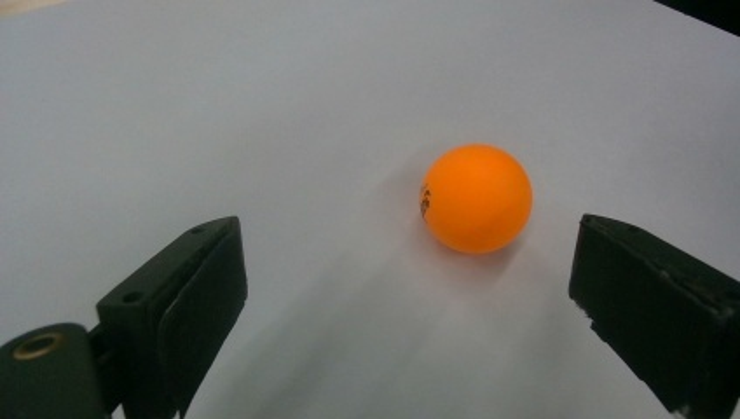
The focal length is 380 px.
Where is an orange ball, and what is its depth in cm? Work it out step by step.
Pixel: (477, 199)
Edge pixels: (421, 199), (533, 199)
Size in the image = 533 − 421 = 112 px
Actual size ≈ 3.8 cm
Distance from the camera = focal length × actual size / size in the image = 380 × 3.8 / 112 = 12.9 cm
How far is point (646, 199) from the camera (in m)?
0.178
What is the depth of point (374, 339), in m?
0.129
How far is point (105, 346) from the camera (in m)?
0.061
